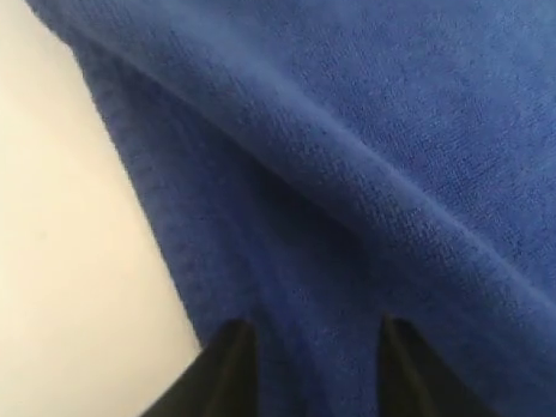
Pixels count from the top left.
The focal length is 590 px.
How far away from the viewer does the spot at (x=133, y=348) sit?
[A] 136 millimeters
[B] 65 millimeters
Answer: A
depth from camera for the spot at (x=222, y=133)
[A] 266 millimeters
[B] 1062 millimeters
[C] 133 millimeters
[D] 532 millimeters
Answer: C
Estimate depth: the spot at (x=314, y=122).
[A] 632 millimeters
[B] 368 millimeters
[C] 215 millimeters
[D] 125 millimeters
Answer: D
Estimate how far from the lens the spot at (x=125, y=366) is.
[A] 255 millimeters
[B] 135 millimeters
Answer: B
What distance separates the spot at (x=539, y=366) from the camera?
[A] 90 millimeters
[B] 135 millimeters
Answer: B
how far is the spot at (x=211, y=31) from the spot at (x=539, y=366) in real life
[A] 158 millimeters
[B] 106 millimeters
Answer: B
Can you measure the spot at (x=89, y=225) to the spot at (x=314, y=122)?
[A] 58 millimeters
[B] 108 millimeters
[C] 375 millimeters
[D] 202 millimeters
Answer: A
